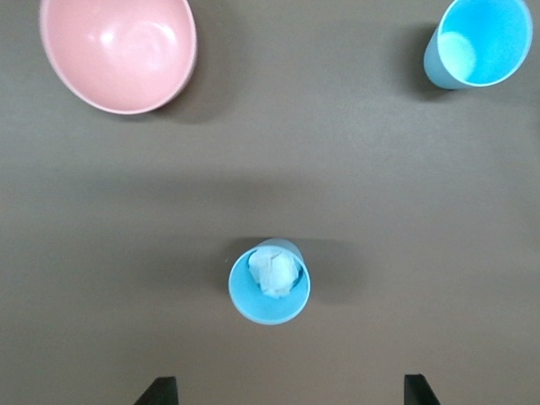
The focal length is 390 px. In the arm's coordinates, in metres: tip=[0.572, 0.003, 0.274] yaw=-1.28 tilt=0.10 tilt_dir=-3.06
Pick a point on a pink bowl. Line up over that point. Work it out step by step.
Pink bowl: at (123, 54)
Going straight down, the gripper lands at: (310, 241)
Gap right in the image: about -0.178 m
Gap up in the image: about 0.193 m
Image right, in the arm's axes = (cos(yaw), sin(yaw)) = (cos(-1.28), sin(-1.28)) = (0.287, -0.958)
Image up, in the arm's axes = (-sin(yaw), cos(yaw)) = (0.958, 0.287)
Move = gap right * image right + gap up * image up = -0.178 * (0.287, -0.958) + 0.193 * (0.958, 0.287) = (0.134, 0.226) m
Goal = tip + move = (0.572, 0.003) + (0.134, 0.226) = (0.706, 0.229) m
Length of the move = sqrt(0.134^2 + 0.226^2) = 0.263 m
Lined up before the move (within 0.02 m)? 0.263 >= 0.02, so no
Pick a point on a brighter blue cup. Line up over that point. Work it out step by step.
Brighter blue cup: at (263, 308)
Going straight down, the gripper lands at: (310, 241)
Gap right in the image: about -0.046 m
Gap up in the image: about -0.057 m
Image right, in the arm's axes = (cos(yaw), sin(yaw)) = (cos(-1.28), sin(-1.28)) = (0.287, -0.958)
Image up, in the arm's axes = (-sin(yaw), cos(yaw)) = (0.958, 0.287)
Move = gap right * image right + gap up * image up = -0.046 * (0.287, -0.958) + (-0.057) * (0.958, 0.287) = (-0.068, 0.028) m
Goal = tip + move = (0.572, 0.003) + (-0.068, 0.028) = (0.504, 0.031) m
Length of the move = sqrt((-0.068)^2 + 0.028^2) = 0.074 m
Lined up before the move (within 0.02 m)? 0.074 >= 0.02, so no
